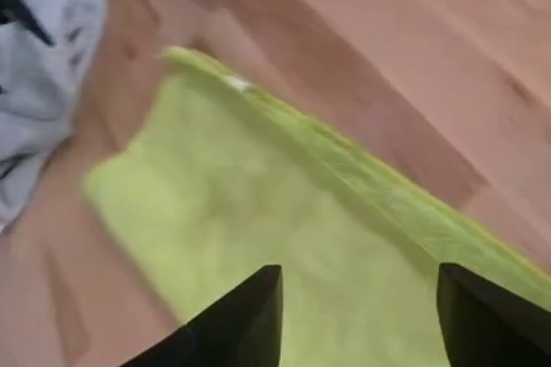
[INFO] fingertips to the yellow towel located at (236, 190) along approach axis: 18.0 centimetres
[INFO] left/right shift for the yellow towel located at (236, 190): 6.3 centimetres to the left
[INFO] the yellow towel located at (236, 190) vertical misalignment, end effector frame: 3.8 centimetres down
